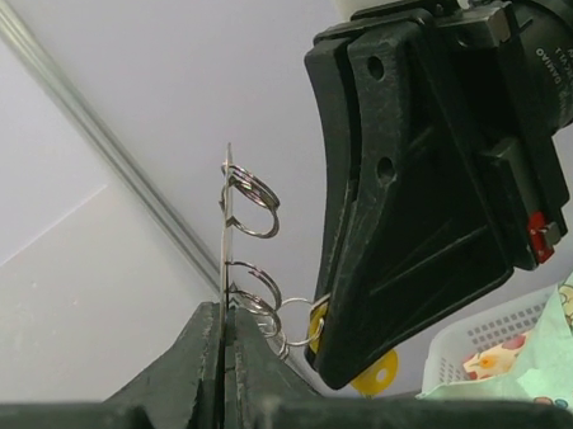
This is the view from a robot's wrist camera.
### Which is further off, the point @ (x=375, y=375) or the basket @ (x=506, y=330)? Use a full sentence.
Of the point @ (x=375, y=375) and the basket @ (x=506, y=330), the more distant from the viewpoint is the basket.

### How far does pixel (x=276, y=47) lie from the point of view of this shot? Give it in cm. Tell me briefly.
Pixel (x=276, y=47) lies at roughly 75.0 cm from the camera.

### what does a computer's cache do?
it keeps often-used data close by so it can be fetched faster.

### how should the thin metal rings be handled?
grip them gently and move slowly so they don't bend or snag.

### From where this photo was taken, how far away is pixel (x=145, y=34)? Give it in cm. Tell me briefly.
Along the camera's viewing axis, pixel (x=145, y=34) is 81.1 cm out.

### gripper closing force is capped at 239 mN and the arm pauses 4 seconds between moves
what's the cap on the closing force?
239 mN

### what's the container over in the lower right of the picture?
a white plastic basket

### Check the photo: how much farther is pixel (x=27, y=119) than pixel (x=356, y=71)? Give it in cm. Use a full sentence.
The offset in depth of pixel (x=27, y=119) relative to pixel (x=356, y=71) is 66.3 cm.

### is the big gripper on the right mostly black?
yes, mostly black

